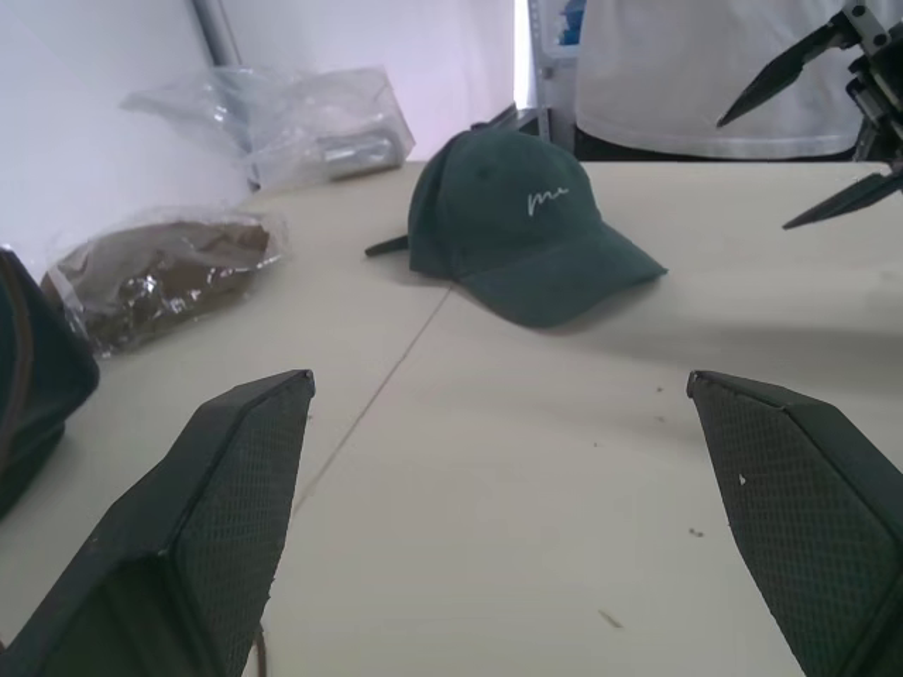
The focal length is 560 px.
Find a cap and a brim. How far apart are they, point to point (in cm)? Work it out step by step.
Cap: pixel (505, 222), depth ≈ 47.7 cm
Brim: pixel (543, 289), depth ≈ 45.1 cm
Difference in the image plane ≈ 6.7 cm
Depth difference = 47.7 − 45.1 = 2.6 cm
Distance = √(difference in the image plane² + depth difference²) = √(6.7² + 2.6²) = 7.2 cm
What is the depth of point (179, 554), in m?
0.057
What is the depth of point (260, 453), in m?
0.078
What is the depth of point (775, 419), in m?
0.077
